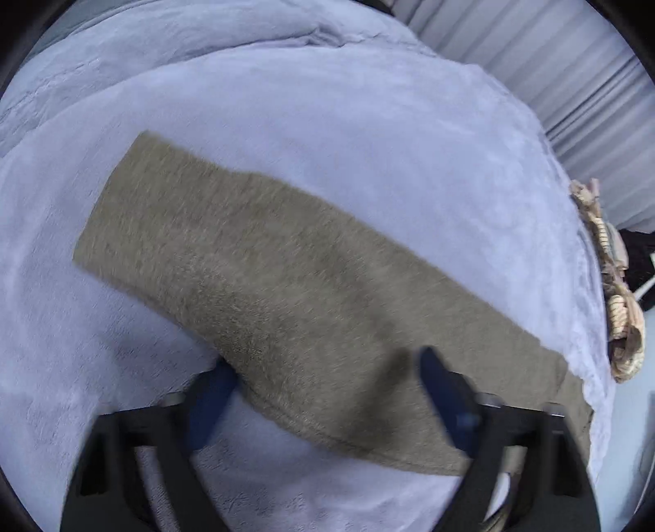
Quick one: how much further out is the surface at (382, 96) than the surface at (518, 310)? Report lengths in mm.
37
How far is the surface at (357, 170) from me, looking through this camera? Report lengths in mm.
165
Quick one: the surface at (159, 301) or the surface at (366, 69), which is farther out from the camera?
surface at (366, 69)
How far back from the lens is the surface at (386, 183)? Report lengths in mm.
171
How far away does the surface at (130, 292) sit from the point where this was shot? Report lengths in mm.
91
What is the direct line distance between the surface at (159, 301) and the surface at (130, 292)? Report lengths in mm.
17
